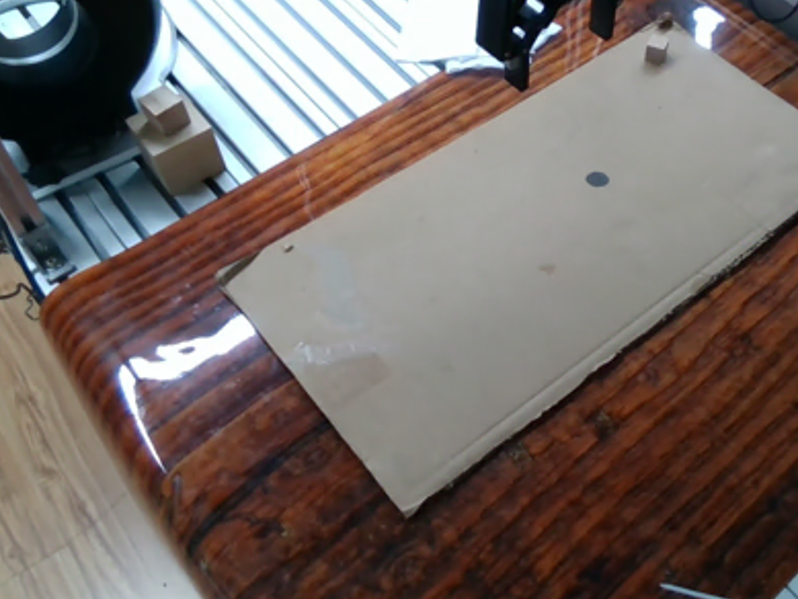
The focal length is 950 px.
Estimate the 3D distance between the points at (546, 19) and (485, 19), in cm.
4.4
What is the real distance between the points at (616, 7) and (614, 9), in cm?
0.2
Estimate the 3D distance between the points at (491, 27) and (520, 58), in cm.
3.4
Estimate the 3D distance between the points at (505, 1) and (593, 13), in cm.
13.6
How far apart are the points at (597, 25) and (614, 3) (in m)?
0.032
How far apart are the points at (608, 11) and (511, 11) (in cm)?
11.8
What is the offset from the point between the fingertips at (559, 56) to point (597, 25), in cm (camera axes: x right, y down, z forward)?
3.2, -2.8, 1.4
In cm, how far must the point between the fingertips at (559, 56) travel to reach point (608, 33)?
4.5
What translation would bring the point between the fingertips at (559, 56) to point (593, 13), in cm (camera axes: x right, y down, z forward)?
2.8, -3.6, 1.0
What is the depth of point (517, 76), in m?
0.713
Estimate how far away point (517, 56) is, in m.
0.697
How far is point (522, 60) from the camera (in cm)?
69.8
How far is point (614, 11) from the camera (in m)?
0.738
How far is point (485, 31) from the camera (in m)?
0.677
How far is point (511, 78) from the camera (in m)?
0.709
